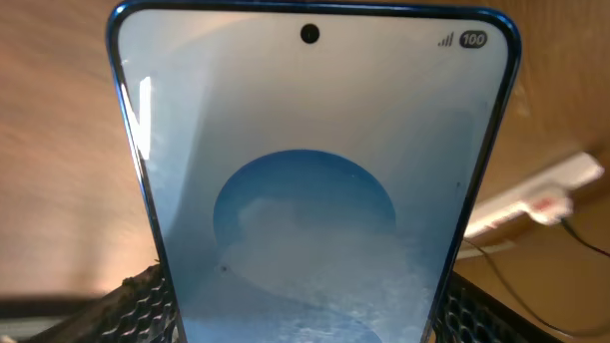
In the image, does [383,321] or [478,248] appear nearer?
[383,321]

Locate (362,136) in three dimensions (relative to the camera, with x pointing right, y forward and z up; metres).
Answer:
(0.012, 0.066, 0.007)

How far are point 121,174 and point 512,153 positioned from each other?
399 millimetres

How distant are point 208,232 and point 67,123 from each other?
0.150m

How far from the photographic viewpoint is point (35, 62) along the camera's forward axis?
14.7 cm

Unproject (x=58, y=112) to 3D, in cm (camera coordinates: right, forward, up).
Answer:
(-13.0, 17.0, 3.1)

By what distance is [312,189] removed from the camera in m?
0.072

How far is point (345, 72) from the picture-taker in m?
0.060

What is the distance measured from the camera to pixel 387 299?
8.7cm

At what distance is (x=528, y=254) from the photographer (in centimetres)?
77.9

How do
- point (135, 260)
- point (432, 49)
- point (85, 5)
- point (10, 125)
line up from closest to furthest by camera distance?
1. point (432, 49)
2. point (85, 5)
3. point (10, 125)
4. point (135, 260)

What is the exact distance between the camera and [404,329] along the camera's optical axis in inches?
3.61

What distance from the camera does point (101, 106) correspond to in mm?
174

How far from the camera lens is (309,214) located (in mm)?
76

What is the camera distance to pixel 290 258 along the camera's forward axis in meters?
0.082

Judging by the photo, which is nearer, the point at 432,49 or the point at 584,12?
the point at 432,49

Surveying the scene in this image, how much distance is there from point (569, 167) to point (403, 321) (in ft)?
1.645

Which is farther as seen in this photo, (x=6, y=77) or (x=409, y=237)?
(x=6, y=77)

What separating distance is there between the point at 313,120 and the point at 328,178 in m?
0.014

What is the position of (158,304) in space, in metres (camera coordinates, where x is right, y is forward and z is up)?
(-0.037, 0.082, -0.034)

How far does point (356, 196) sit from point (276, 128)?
0.024 metres

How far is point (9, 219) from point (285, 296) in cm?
24.4

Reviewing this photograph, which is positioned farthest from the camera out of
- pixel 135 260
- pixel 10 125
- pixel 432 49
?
pixel 135 260
